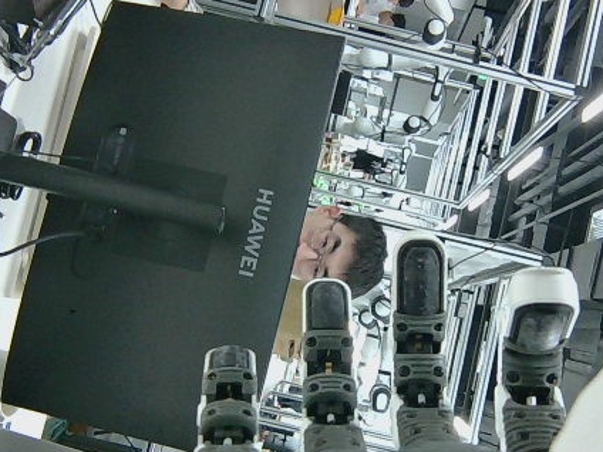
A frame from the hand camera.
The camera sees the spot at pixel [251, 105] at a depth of 82.7 centimetres.
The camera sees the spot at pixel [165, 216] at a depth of 76.1 centimetres.
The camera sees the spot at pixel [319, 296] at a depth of 25.1 centimetres.
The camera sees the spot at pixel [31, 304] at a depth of 82.8 centimetres.
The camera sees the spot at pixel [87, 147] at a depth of 85.6 centimetres.
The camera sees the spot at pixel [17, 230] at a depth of 98.2 centimetres.
